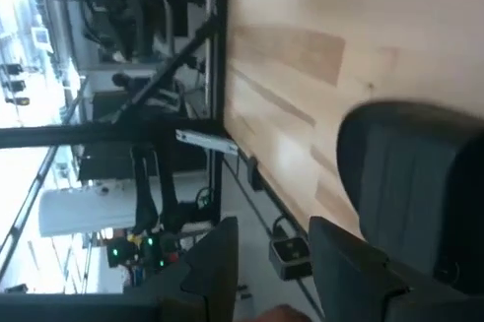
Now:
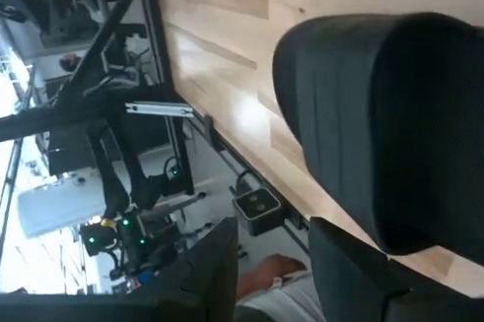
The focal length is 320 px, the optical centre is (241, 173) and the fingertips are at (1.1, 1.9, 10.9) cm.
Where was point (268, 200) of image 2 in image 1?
[303, 249]
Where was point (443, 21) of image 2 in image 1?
out of view
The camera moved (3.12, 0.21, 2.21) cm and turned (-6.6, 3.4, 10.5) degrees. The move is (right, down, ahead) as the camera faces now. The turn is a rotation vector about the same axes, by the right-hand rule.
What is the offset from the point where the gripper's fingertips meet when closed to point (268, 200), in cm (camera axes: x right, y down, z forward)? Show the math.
In image 1: (303, 249)
Lens distortion: small
Corrected for the turn = (303, 249) rotated by (6.6, -3.4, -10.5) degrees = (292, 200)
Disparity in x = 292 − 268 = 24 px
Pixels from centre = 292 − 241 = 51 px
Depth = (focal length × move right − pixels from centre × move ahead) ÷ disparity = (320 × 3.12 − 51 × 2.21) ÷ 24 = (998.4 − 112.71) ÷ 24 = 885.69 ÷ 24 = 36.9 cm
Right of the camera = (x − centre x) × depth ÷ focal length = (268 − 241) × 36.9 ÷ 320 = 3.1 cm
Down from the camera = (y − centre y) × depth ÷ focal length = (200 − 173) × 36.9 ÷ 320 = 3.1 cm
From the fingertips = (right, down, depth) − fingertips = (3.1, 3.1, 36.9) − (1.1, 1.9, 10.9) = (2.0, 1.2, 26.0) cm
Between the fingers? no
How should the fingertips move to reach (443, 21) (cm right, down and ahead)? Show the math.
In image 1: out of view, so can't triangulate
Depth ≈ 11.4 cm
Right of the camera = (x − centre x) × depth ÷ focal length = (443 − 241) × 11.4 ÷ 320 = 7.2 cm
Down from the camera = (y − centre y) × depth ÷ focal length = (21 − 173) × 11.4 ÷ 320 = -5.4 cm
From the fingertips = (right, down, depth) − fingertips = (7.2, -5.4, 11.4) − (1.1, 1.9, 10.9) = (6.1, -7.3, 0.5) cm
Between the fingers? no
